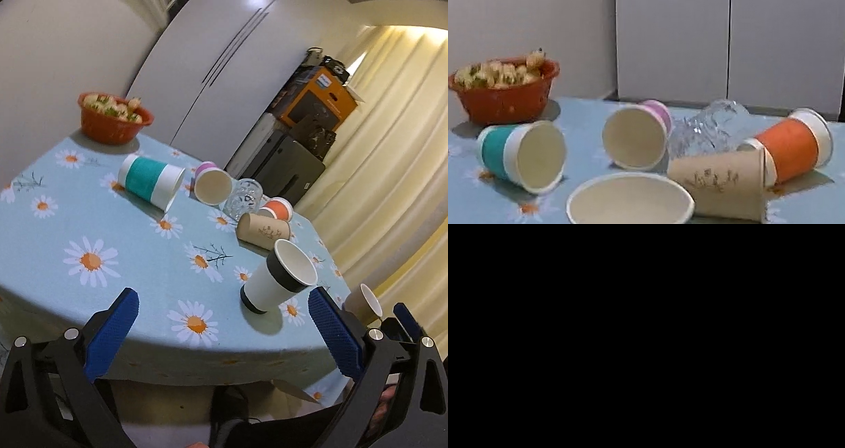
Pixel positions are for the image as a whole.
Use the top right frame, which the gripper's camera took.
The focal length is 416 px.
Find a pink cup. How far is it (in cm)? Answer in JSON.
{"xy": [635, 134], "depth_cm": 47.2}
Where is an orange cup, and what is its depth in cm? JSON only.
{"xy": [793, 143], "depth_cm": 42.5}
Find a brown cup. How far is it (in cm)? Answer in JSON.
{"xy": [720, 188], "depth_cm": 35.8}
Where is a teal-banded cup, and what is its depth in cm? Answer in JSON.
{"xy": [524, 153], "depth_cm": 40.0}
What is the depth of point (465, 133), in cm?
57.6
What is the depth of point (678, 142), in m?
0.452
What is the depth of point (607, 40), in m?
1.828
